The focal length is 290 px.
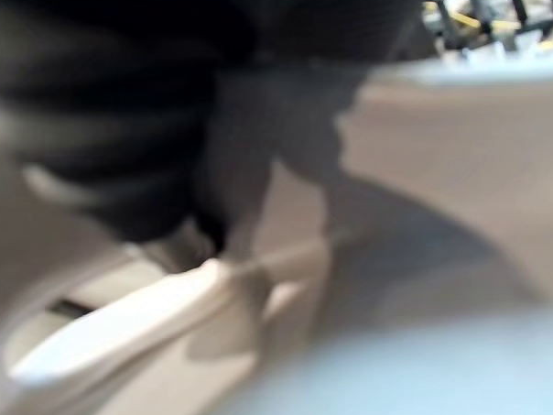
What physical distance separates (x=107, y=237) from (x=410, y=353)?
0.09 meters

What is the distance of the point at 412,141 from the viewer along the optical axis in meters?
0.07

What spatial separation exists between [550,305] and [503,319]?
20mm

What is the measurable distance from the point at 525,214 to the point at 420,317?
1.48 inches

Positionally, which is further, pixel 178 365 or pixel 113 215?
pixel 178 365

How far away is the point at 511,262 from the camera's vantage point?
80 mm

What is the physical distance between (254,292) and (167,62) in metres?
0.08

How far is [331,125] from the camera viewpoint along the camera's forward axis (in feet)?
0.23

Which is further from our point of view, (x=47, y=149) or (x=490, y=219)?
(x=490, y=219)

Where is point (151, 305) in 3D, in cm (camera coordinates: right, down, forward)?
(-5.4, 4.2, 12.1)

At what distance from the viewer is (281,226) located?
0.289 feet

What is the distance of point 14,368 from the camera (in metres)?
0.11

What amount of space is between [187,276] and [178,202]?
5.5cm

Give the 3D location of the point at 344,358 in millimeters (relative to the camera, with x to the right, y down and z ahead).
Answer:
(20, 43, 82)

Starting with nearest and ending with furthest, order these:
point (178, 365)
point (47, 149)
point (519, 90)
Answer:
point (47, 149)
point (519, 90)
point (178, 365)

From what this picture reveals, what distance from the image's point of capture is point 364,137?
0.232ft

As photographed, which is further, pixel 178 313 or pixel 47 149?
pixel 178 313

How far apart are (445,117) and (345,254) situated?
45 mm

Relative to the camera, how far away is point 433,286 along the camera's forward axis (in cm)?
8.4

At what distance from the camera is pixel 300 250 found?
94 millimetres

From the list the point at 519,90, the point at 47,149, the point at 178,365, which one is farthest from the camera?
the point at 178,365

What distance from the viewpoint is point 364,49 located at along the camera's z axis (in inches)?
2.72

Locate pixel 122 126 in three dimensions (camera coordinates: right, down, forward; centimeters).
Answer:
(-2.9, -1.5, 5.4)
